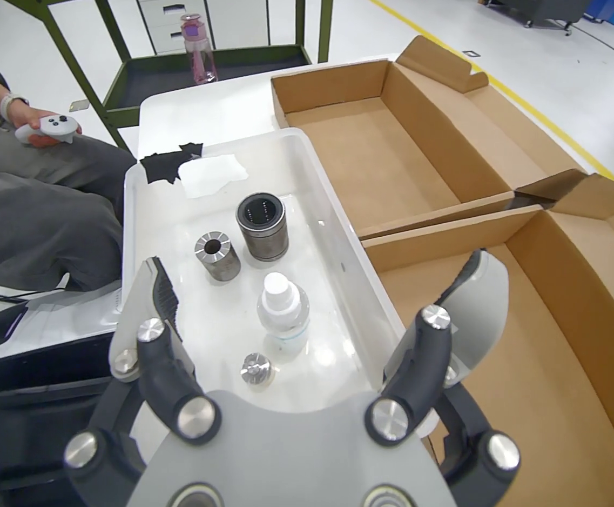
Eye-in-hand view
> How far into the scene is the spot at pixel <48, 24>, counting from the camera (centimetres)?
approximately 47.7 centimeters
> How far is the spot at pixel <190, 505> from me, looking through this camera (centimetres)?
approximately 4.7 centimeters
> How far from the spot at pixel <559, 129> is the spot at pixel <99, 186> (centimetres)?
approximately 229.8 centimeters
> Need depth of the spot at pixel <312, 174> from the camera. Answer in centimetres.
approximately 27.5 centimeters
> How far is the spot at pixel <559, 129> from where the picture was taken (centimetres)?
approximately 143.6 centimeters
